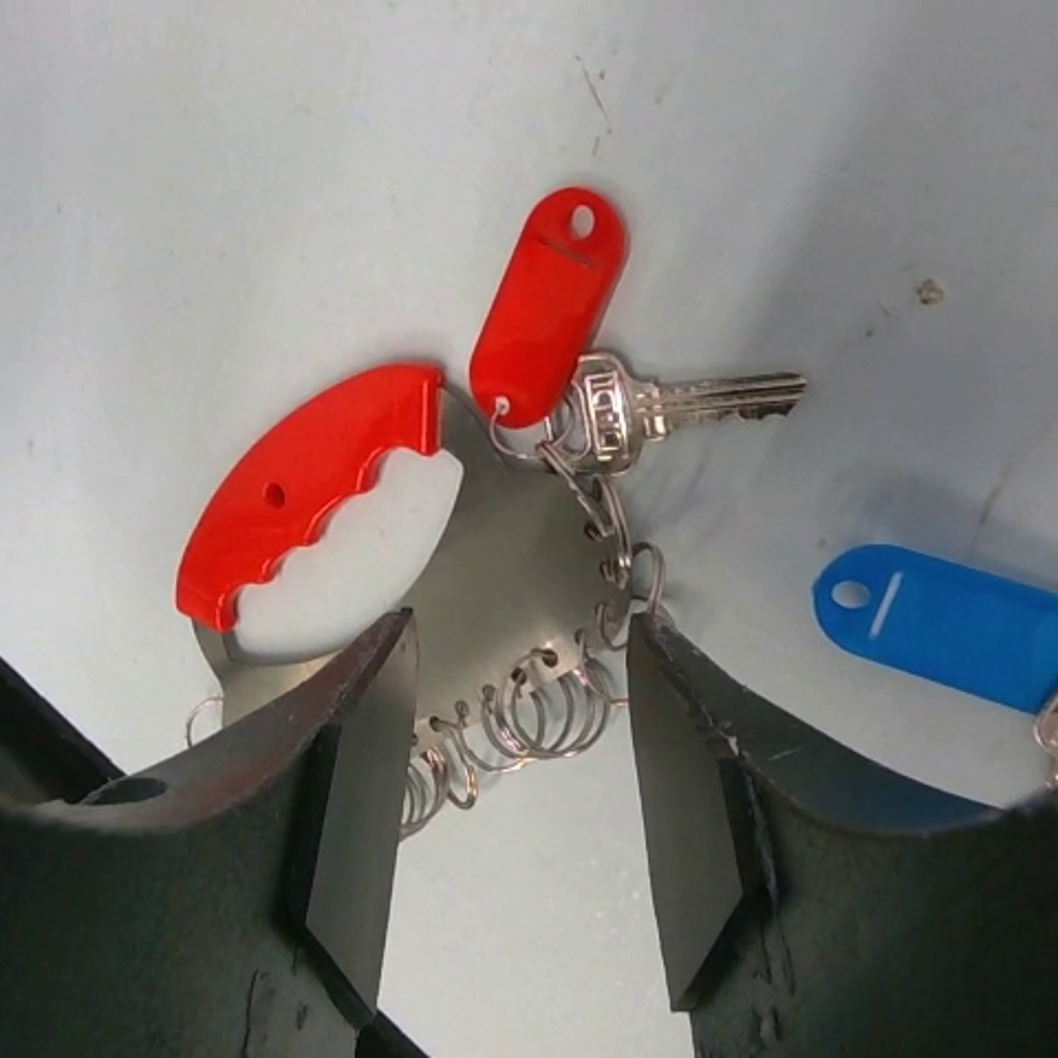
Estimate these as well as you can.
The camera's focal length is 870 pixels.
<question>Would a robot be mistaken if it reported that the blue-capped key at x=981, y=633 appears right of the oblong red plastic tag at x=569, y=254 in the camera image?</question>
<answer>No</answer>
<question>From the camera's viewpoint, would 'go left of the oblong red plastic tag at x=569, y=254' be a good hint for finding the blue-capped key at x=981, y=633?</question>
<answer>No</answer>
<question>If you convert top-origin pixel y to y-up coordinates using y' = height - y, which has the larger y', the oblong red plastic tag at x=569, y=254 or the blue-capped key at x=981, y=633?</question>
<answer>The oblong red plastic tag</answer>
